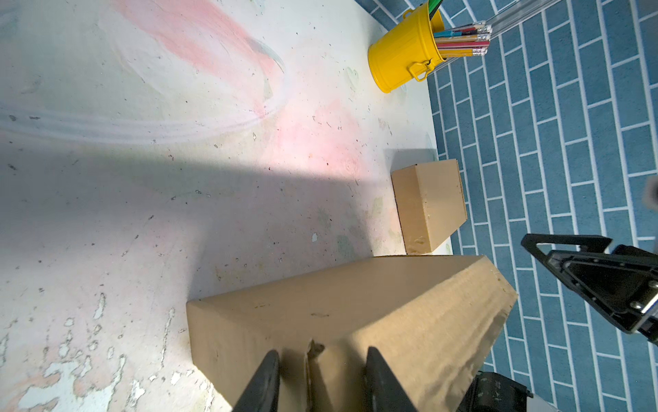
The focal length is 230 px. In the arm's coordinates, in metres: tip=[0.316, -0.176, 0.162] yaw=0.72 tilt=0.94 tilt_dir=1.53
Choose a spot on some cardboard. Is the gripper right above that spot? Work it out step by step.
Cardboard: at (428, 308)
Spot straight below the gripper: (317, 359)
Error right in the picture ≈ 0.079 m
Error up in the picture ≈ 0.012 m
Picture right, in the arm's axes = (cos(yaw), sin(yaw)) = (cos(0.72), sin(0.72)) = (0.752, 0.659)
Picture up, in the arm's axes = (-sin(yaw), cos(yaw)) = (-0.659, 0.752)
Move = error right × picture right + error up × picture up = 0.079 × (0.752, 0.659) + 0.012 × (-0.659, 0.752) = (0.052, 0.061) m
New position = tip + move = (0.316, -0.176) + (0.052, 0.061) = (0.368, -0.115) m
Distance to move = √(0.052² + 0.061²) = 0.080 m
Lined up (within 0.02 m)? 0.080 ≥ 0.02, so no
